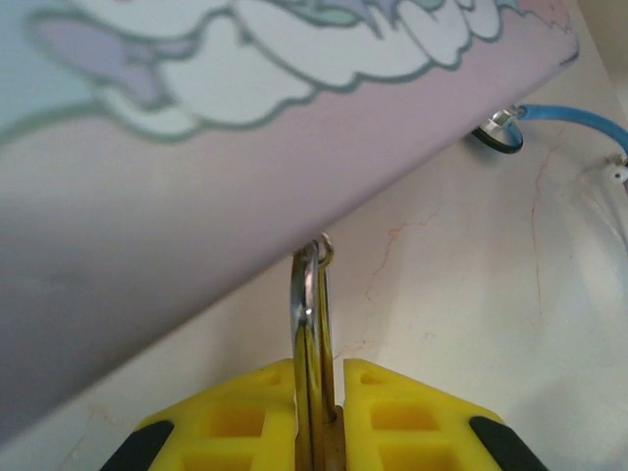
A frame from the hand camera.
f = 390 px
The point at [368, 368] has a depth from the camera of 8.3 centimetres.
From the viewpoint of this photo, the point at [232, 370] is 9.8 centimetres away.
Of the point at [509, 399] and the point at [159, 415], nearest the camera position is the point at [159, 415].
